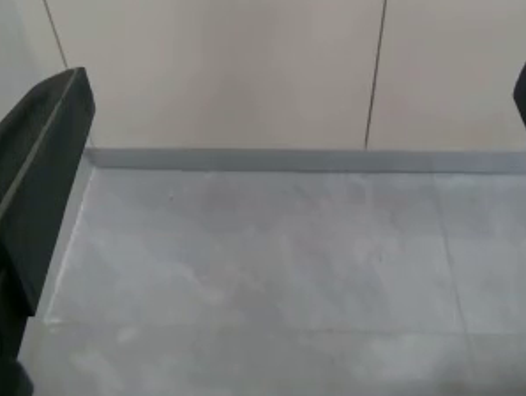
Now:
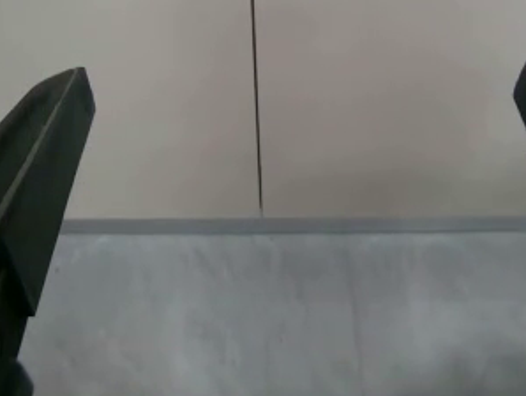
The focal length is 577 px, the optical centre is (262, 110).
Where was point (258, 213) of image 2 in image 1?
[363, 144]
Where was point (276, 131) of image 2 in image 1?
[395, 61]
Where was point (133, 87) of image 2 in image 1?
[278, 16]
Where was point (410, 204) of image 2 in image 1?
[501, 137]
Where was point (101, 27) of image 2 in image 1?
out of view
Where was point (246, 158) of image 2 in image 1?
[363, 87]
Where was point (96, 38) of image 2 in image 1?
out of view
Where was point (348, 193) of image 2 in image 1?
[448, 125]
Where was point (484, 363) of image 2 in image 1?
out of view
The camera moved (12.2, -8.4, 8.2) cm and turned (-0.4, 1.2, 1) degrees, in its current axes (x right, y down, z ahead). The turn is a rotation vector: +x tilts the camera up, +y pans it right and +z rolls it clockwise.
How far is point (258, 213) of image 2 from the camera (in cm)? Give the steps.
Match in image 1: (363, 144)
Lens distortion: small
Without the rotation = (363, 144) rotated by (0.4, -1.2, -1) degrees = (351, 138)
Parallax in x = 351 - 258 = 93 px
Pixels from centre = 351 - 262 = 89 px
Depth = (focal length · move right - pixels from centre · move ahead) / parallax = (577 · 12.2 - 89 · 8.2) / 93 = (7039.4 - 729.8) / 93 = 6309.6 / 93 = 67.8 cm
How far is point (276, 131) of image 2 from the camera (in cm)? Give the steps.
Match in image 1: (395, 61)
Lens distortion: small
Without the rotation = (395, 61) rotated by (0.4, -1.2, -1) degrees = (382, 55)
Parallax in x = 382 - 276 = 106 px
Pixels from centre = 382 - 262 = 120 px
Depth = (focal length · move right - pixels from centre · move ahead) / parallax = (577 · 12.2 - 120 · 8.2) / 106 = (7039.4 - 984) / 106 = 6055.4 / 106 = 57.1 cm
